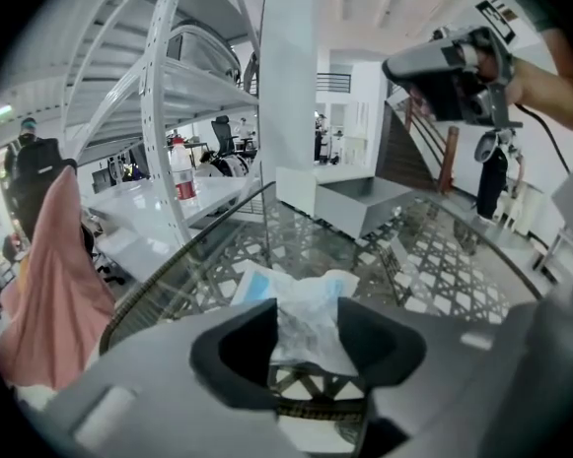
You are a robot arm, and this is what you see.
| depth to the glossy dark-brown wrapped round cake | not visible |
| the point at x=421, y=243 range from camera | 21.5 centimetres |
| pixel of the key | key not found |
